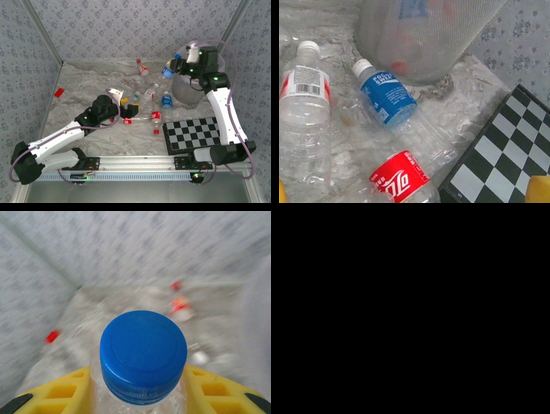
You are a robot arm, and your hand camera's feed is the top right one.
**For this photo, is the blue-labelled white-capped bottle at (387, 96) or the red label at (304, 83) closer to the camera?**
red label

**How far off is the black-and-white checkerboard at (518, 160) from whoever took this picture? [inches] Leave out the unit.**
16.7

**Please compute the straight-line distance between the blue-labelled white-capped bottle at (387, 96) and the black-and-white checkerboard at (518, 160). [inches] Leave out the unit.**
9.4

